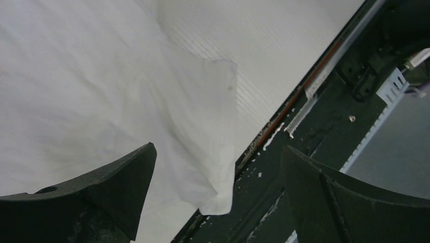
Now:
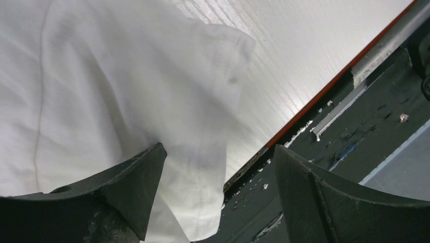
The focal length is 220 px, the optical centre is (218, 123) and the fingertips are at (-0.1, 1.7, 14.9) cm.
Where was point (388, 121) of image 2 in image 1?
[342, 122]
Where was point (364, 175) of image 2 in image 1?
[338, 168]
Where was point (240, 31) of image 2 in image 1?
[228, 62]
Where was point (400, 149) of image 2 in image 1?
[363, 145]
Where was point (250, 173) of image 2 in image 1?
[247, 163]
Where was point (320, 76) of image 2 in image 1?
[282, 92]
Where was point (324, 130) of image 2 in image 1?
[295, 129]
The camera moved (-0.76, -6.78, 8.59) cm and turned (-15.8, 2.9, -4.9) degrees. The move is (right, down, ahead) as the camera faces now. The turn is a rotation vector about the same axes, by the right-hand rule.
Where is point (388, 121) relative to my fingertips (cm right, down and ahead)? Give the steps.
Same point in image 1: (342, 122)
Lens distortion: small
Corrected for the turn = (342, 122) rotated by (15.8, -2.9, 4.9) degrees = (334, 71)
Disparity in x = 334 − 388 = -54 px
Pixels from centre = 334 − 218 = 116 px
Depth = (focal length × move right − pixels from centre × move ahead) ÷ disparity = (220 × (-0.76) − 116 × 8.59) ÷ (-54) = (-167.2 − 996.44) ÷ (-54) = -1163.64 ÷ (-54) = 21.5 cm
Right of the camera ≈ 16.9 cm
Down from the camera ≈ -0.2 cm
Offset = (right, down, depth) − fingertips = (16.9, -0.2, 21.5) − (-0.1, 1.7, 14.9) = (17.0, -1.9, 6.6) cm
If I closed now, would that point be between the fingertips? no
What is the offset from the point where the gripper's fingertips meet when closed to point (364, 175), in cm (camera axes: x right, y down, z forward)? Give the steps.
Same point in image 1: (338, 168)
Lens distortion: small
Corrected for the turn = (338, 168) rotated by (15.8, -2.9, 4.9) degrees = (320, 116)
Disparity in y = 116 − 175 = -59 px
Pixels from centre = 116 − 123 = -7 px
Depth = (focal length × move down − pixels from centre × move ahead) ÷ disparity = (220 × (-6.78) − (-7) × 8.59) ÷ (-59) = (-1491.6 − (-60.13)) ÷ (-59) = -1431.47 ÷ (-59) = 24.3 cm
Right of the camera ≈ 16.3 cm
Down from the camera ≈ 5.9 cm
Offset = (right, down, depth) − fingertips = (16.3, 5.9, 24.3) − (-0.1, 1.7, 14.9) = (16.4, 4.2, 9.4) cm
If I closed now, would that point be between the fingertips? no
